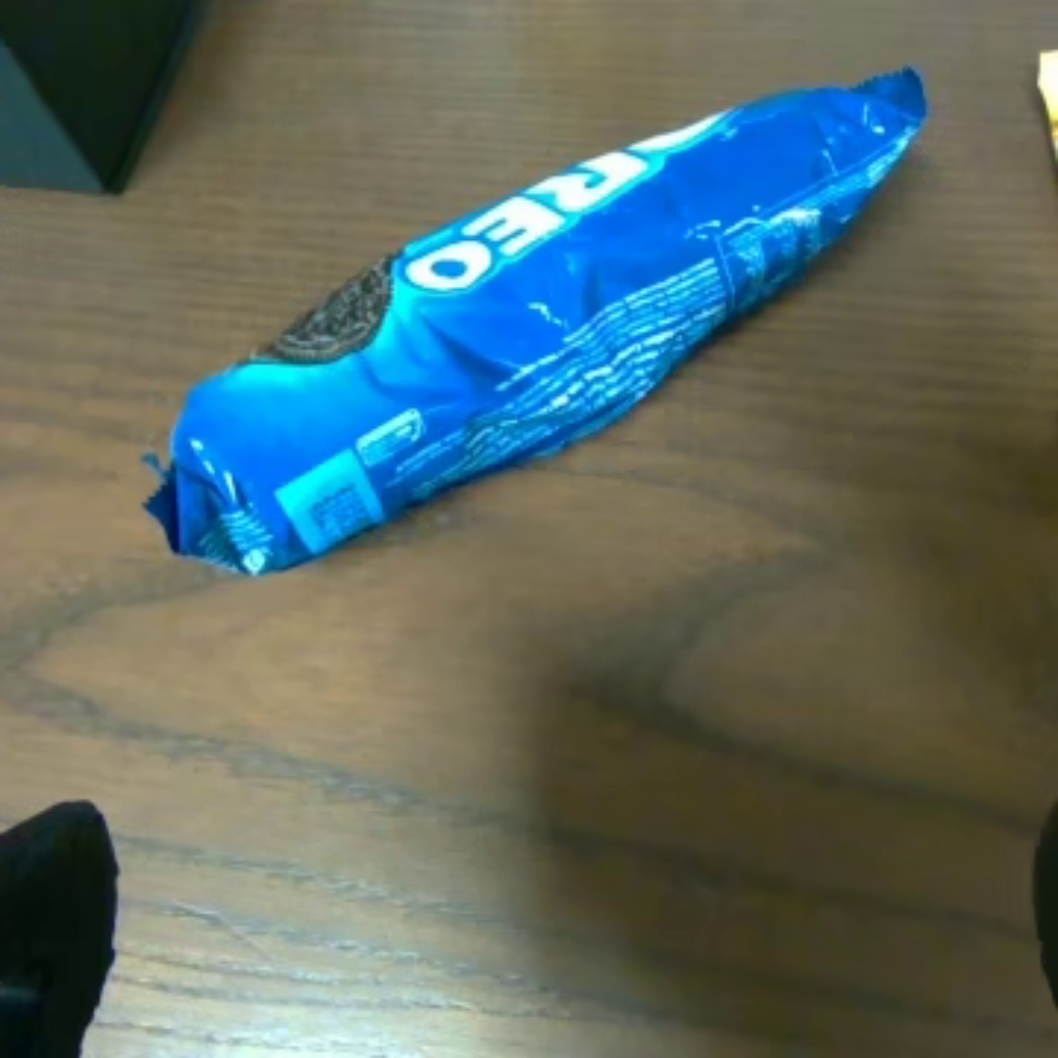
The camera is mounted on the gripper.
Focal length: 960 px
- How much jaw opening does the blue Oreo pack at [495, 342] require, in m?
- Around 0.053 meters
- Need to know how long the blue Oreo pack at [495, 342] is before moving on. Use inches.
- Around 6.8 inches
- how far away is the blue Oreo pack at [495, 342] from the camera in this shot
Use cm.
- Around 19.3 centimeters
